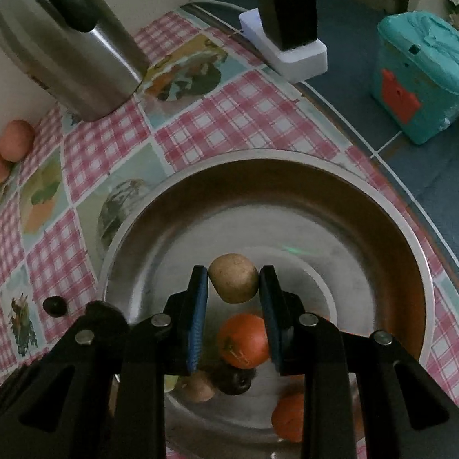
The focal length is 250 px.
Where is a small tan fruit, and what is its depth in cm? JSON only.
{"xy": [234, 282], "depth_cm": 11.5}
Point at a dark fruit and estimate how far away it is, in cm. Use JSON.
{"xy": [234, 380], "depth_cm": 13.4}
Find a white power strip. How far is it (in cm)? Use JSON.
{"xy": [302, 64], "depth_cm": 18.9}
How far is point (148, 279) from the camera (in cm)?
18.6
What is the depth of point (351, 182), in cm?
13.8
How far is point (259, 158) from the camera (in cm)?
16.0
